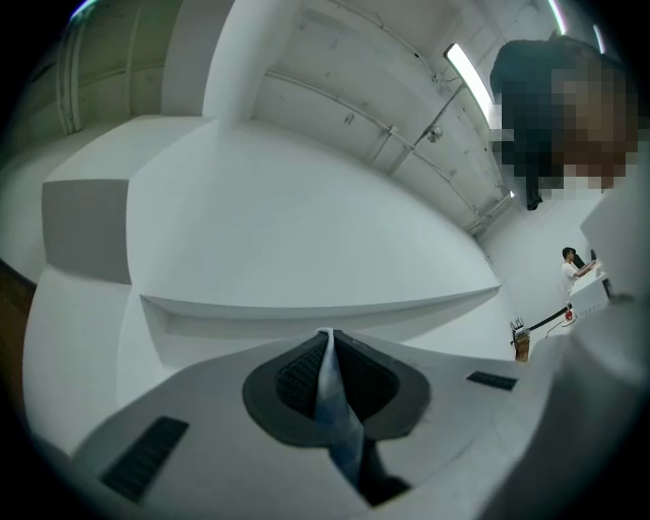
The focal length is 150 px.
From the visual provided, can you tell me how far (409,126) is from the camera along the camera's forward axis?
3.877 feet

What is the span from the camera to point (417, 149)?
4.583ft

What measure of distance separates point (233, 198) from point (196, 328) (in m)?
0.395

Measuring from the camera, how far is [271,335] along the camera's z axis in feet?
1.318

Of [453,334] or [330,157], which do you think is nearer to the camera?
[453,334]

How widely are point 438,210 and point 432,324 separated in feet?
6.434

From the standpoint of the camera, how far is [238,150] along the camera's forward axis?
59.4 centimetres

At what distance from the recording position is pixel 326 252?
0.473 meters

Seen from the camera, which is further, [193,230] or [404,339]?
[404,339]

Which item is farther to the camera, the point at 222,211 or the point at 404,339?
the point at 404,339

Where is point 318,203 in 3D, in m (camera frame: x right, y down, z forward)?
(-0.036, -0.228, 0.611)

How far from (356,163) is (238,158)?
1135mm

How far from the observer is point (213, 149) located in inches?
20.18

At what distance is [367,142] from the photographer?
133.5 cm

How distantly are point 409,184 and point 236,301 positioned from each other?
2.270 meters

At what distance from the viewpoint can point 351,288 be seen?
0.434 meters

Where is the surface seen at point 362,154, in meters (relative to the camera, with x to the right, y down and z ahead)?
(0.374, -1.116, 1.442)
